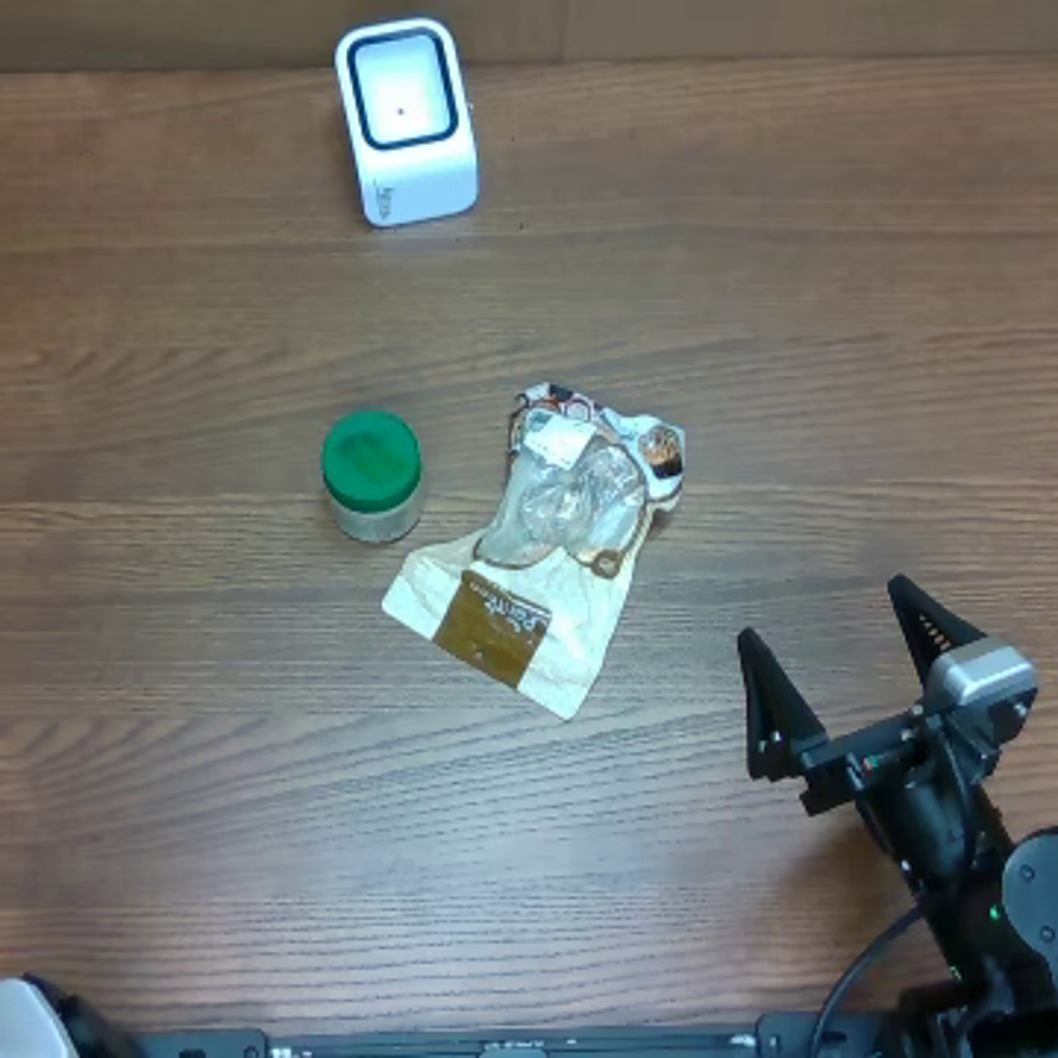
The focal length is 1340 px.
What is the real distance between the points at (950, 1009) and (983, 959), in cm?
2.9
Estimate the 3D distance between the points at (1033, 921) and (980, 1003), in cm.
8.2
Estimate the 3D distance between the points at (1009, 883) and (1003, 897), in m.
0.007
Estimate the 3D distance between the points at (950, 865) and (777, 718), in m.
0.109
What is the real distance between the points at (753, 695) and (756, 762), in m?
0.036
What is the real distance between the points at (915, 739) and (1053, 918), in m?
0.118
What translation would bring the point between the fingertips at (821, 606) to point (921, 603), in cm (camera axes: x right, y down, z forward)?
5.3, -0.2, -0.8
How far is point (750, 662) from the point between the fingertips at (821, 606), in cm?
5.4
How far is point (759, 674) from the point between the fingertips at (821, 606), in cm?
6.0
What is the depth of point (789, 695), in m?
0.695
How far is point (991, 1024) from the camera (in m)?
0.651
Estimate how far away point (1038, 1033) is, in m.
0.639
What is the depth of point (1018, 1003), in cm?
61.8
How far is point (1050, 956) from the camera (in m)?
0.579
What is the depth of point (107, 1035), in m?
0.719
